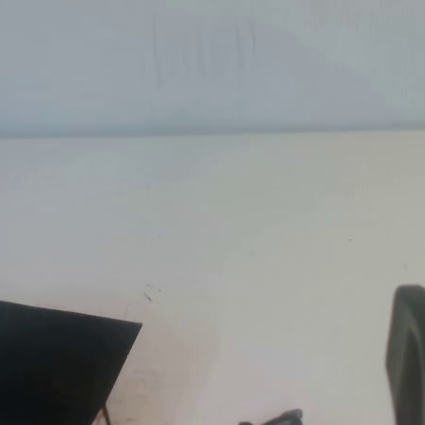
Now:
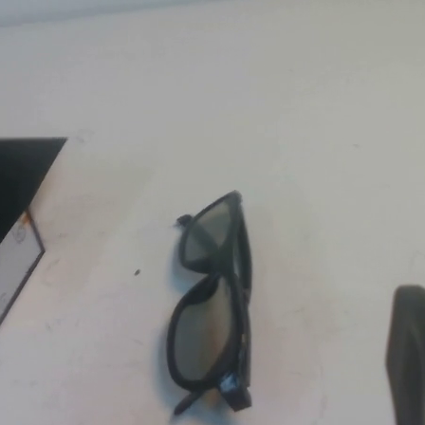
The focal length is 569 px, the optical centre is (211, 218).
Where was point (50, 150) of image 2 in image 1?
[127, 337]
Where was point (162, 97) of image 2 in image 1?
[228, 254]
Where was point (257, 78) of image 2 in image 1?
[320, 246]
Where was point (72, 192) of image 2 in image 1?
[139, 364]
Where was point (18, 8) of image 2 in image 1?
[97, 121]
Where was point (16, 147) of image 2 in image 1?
[96, 327]
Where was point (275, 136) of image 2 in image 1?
[336, 326]
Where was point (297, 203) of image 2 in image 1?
[355, 422]
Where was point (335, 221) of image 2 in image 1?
out of view
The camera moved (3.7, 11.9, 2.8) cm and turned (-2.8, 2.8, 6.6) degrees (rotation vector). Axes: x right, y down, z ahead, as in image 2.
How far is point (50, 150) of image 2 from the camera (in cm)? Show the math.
In image 1: (127, 337)
Lens distortion: small
Corrected for the turn = (127, 337) rotated by (2.8, -2.8, -6.6) degrees = (112, 320)
Disparity in y = 320 - 150 = 170 px
Pixels from centre = 320 - 218 = 102 px
Depth = (focal length * move down - pixels from centre * move ahead) / disparity = (569 * 11.9 - 102 * 2.8) / 170 = (6771.1 - 285.6) / 170 = 6485.5 / 170 = 38.1 cm
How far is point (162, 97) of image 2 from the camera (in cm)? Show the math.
In image 1: (228, 254)
Lens distortion: small
Corrected for the turn = (228, 254) rotated by (2.8, -2.8, -6.6) degrees = (203, 226)
Disparity in y = 226 - 97 = 129 px
Pixels from centre = 226 - 218 = 8 px
Depth = (focal length * move down - pixels from centre * move ahead) / disparity = (569 * 11.9 - 8 * 2.8) / 129 = (6771.1 - 22.4) / 129 = 6748.7 / 129 = 52.3 cm
